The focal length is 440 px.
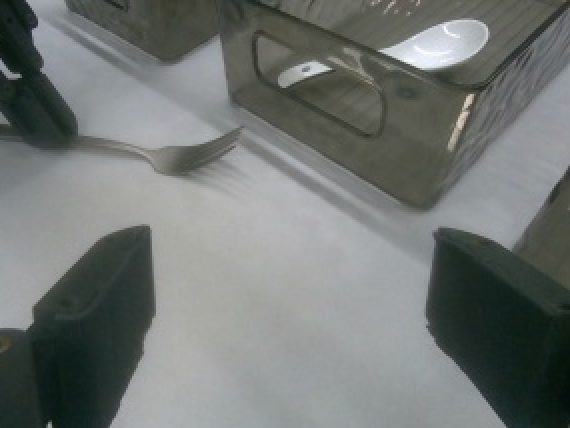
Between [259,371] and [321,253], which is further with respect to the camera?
[321,253]

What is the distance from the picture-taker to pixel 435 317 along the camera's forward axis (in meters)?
0.098

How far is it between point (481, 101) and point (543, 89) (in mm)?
141

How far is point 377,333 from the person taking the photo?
0.190 meters

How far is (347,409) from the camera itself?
170mm

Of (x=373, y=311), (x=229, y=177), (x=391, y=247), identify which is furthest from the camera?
(x=229, y=177)

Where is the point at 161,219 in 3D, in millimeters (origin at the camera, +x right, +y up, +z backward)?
(-66, -3, -228)

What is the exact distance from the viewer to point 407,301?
0.199 m

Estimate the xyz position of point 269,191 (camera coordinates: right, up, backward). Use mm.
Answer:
(-9, 13, -240)

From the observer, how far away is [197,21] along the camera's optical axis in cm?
31.4

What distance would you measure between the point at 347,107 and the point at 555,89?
13.4cm

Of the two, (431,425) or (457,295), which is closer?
(457,295)

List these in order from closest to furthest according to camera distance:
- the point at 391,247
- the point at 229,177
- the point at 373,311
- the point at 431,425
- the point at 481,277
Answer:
1. the point at 481,277
2. the point at 431,425
3. the point at 373,311
4. the point at 391,247
5. the point at 229,177

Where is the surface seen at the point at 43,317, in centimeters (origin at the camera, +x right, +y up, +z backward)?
(-3.7, -1.6, -6.3)

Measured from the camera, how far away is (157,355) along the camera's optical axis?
7.17 inches

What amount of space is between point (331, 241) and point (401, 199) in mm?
44

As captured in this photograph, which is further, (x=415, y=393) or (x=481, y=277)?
(x=415, y=393)

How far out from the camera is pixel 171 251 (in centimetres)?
21.6

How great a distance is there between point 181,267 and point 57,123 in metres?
0.125

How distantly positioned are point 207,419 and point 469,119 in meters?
0.160

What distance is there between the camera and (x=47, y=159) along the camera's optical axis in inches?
10.10

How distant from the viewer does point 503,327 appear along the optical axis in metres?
0.078

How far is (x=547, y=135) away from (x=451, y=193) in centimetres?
7.8
